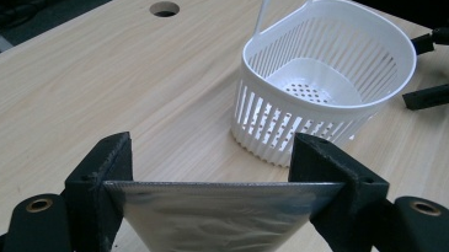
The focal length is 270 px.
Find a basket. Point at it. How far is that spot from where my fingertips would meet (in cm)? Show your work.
Where the fingertips would meet: at (211, 150), depth ≈ 11.4 cm
Basket: at (330, 60), depth ≈ 30.8 cm
Forward = object depth − fingertip depth = 30.8 − 11.4 = 19.4 cm
Right of the fingertips ≈ 15.5 cm
Down from the fingertips ≈ -9.1 cm
Straight-line distance = √(forward² + right² + down²) = √(19.4² + 15.5² + (-9.1)²) = 26.4 cm
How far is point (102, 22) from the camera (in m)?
0.410
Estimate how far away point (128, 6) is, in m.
0.438
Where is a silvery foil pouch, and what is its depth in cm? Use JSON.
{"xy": [210, 228], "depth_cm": 7.4}
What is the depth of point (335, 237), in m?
0.073
